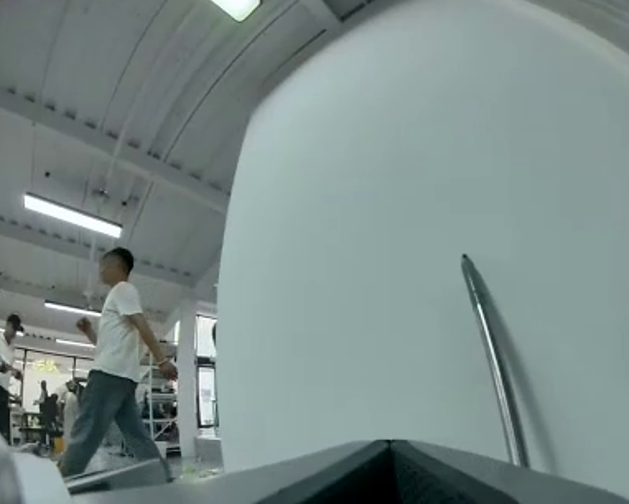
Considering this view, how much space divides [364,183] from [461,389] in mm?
521

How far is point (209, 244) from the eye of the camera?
409.5cm

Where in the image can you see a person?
(109,363)

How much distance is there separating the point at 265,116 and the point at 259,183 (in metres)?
0.686

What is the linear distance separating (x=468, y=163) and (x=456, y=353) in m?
0.376

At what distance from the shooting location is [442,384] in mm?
314

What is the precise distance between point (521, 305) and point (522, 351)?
71 mm

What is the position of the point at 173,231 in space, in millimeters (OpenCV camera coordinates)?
(-2079, -356, 3768)

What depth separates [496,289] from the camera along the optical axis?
1.018 ft

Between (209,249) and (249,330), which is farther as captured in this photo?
(209,249)

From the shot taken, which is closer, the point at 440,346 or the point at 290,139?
the point at 440,346

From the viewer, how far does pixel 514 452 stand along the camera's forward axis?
12.4 cm

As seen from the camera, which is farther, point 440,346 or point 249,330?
point 249,330

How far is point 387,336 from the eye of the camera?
420mm

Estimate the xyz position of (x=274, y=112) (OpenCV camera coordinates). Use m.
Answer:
(-0.260, -0.799, 1.462)

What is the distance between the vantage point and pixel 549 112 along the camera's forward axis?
35.0 cm

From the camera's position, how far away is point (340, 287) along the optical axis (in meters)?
0.553

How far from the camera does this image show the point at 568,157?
0.963 ft
